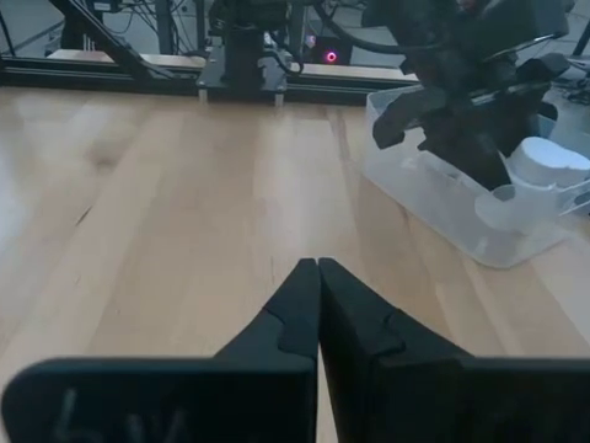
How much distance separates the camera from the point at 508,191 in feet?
1.025

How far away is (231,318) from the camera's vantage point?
27.1 cm

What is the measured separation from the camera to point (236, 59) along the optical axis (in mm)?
558

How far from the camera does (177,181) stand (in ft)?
1.305

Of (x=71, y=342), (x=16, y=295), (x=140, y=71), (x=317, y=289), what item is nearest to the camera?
(x=317, y=289)

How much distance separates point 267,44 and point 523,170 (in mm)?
392

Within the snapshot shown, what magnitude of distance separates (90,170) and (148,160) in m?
0.058

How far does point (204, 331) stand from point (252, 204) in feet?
0.484

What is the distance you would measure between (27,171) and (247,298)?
275 mm

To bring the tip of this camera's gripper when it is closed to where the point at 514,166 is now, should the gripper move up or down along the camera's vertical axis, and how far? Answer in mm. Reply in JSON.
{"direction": "up", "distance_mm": 61}

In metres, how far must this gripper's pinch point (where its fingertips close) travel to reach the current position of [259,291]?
0.189

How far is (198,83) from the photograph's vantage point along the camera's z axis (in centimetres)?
55.7

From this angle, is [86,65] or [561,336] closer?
[561,336]

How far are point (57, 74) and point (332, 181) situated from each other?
437mm

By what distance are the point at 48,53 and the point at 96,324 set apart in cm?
57.7

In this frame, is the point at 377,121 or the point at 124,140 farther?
the point at 124,140

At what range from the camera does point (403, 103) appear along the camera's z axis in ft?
1.028

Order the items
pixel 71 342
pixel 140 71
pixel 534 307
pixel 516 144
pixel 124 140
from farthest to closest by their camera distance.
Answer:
1. pixel 140 71
2. pixel 124 140
3. pixel 516 144
4. pixel 534 307
5. pixel 71 342

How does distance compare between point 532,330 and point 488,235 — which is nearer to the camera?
point 532,330

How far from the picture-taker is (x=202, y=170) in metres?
0.419

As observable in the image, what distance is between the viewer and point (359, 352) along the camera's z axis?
69 mm

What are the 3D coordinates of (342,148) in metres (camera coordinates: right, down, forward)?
(0.056, -0.087, 0.485)

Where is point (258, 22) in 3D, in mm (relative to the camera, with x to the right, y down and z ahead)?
(-48, -261, 528)

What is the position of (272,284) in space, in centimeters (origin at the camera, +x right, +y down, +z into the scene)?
(-1.7, 4.7, 29.8)

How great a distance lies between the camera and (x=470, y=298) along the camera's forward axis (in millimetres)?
307

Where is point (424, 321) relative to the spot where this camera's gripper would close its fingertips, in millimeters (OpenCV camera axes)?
(84, 50, 174)

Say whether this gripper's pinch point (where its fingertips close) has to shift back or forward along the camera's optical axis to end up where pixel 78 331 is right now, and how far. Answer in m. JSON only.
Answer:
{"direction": "forward", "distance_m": 0.140}
